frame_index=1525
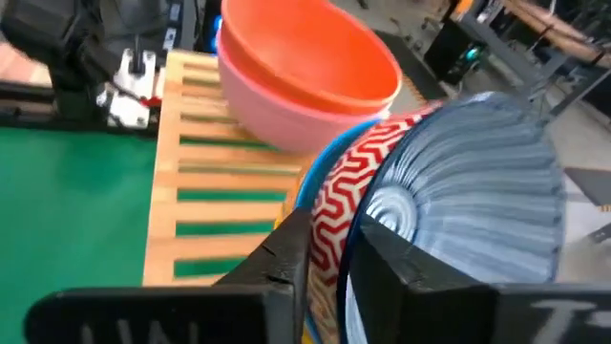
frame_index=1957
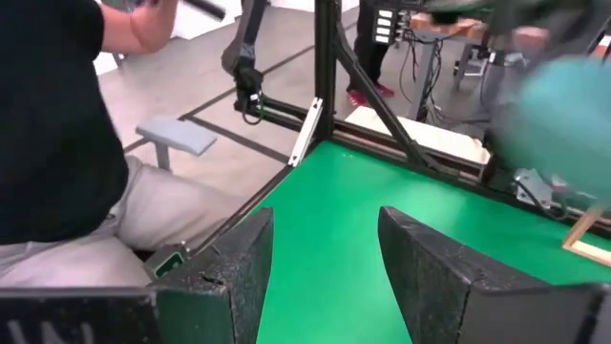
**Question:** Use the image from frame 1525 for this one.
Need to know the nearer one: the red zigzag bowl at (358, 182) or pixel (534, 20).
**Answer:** the red zigzag bowl at (358, 182)

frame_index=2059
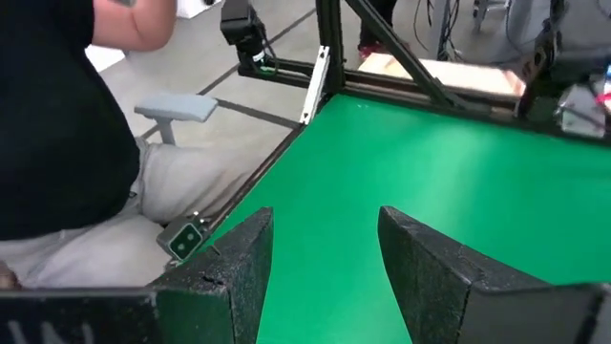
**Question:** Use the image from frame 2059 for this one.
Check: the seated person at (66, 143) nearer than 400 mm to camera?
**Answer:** no

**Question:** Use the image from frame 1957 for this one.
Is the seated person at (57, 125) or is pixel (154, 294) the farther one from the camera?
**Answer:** the seated person at (57, 125)

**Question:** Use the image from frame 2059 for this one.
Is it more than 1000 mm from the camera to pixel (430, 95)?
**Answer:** no

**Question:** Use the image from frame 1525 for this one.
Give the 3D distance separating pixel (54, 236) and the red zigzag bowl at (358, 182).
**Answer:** 366 mm

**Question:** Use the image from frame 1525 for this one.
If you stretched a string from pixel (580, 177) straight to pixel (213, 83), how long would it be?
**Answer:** 3367 mm

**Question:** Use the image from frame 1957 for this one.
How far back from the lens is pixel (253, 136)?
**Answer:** 2296 mm

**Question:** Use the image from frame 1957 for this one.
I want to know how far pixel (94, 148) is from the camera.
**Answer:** 662 mm

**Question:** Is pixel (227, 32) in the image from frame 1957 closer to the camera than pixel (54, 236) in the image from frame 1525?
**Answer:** no

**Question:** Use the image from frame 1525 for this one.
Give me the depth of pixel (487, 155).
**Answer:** 136 mm

